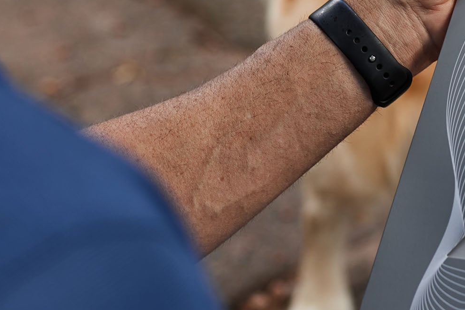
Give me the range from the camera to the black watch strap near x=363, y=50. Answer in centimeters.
90.0cm
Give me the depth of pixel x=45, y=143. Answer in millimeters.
558mm
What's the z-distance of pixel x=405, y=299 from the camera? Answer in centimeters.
76.3cm
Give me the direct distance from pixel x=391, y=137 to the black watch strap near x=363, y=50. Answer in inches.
17.5in
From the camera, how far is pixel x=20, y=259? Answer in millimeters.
535mm
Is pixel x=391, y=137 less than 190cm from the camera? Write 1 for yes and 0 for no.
1
